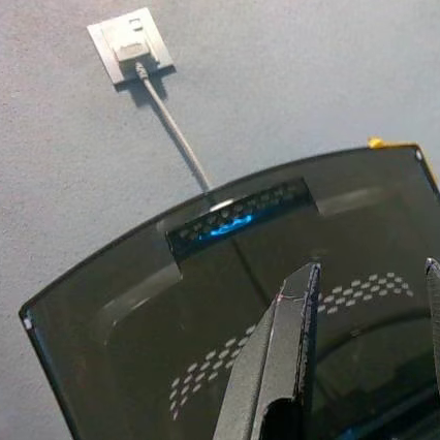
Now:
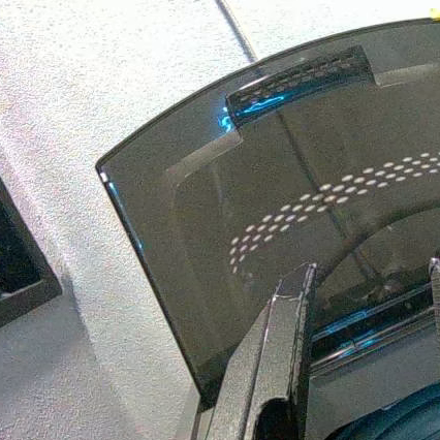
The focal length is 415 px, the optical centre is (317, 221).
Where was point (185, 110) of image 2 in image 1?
[123, 246]
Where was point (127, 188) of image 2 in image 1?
[54, 333]
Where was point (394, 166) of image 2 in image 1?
[343, 291]
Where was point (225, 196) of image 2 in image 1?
[164, 336]
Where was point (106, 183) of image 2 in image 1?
[30, 329]
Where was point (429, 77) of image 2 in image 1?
[371, 202]
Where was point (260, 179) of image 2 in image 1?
[203, 314]
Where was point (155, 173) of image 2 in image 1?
[87, 314]
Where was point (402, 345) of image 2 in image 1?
out of view
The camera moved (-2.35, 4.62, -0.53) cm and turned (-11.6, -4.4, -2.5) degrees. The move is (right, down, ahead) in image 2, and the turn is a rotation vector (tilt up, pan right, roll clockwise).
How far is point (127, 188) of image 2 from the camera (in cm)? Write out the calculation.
Same point in image 1: (54, 333)
Lens distortion: small
Corrected for the turn = (54, 333) rotated by (11.6, 4.4, 2.5) degrees = (101, 234)
Shift in y = 234 - 188 = 46 px
Pixels from centre = 234 - 221 = 13 px
Depth = (focal length · move down - pixels from centre · move ahead) / shift = (415 · 4.62 - 13 · (-0.53)) / 46 = (1917.3 - (-6.89)) / 46 = 1924.19 / 46 = 41.8 cm
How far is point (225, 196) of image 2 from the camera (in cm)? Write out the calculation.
Same point in image 1: (164, 336)
Lens distortion: small
Corrected for the turn = (164, 336) rotated by (11.6, 4.4, 2.5) degrees = (201, 242)
Shift in y = 242 - 196 = 46 px
Pixels from centre = 242 - 221 = 21 px
Depth = (focal length · move down - pixels from centre · move ahead) / shift = (415 · 4.62 - 21 · (-0.53)) / 46 = (1917.3 - (-11.13)) / 46 = 1928.43 / 46 = 41.9 cm
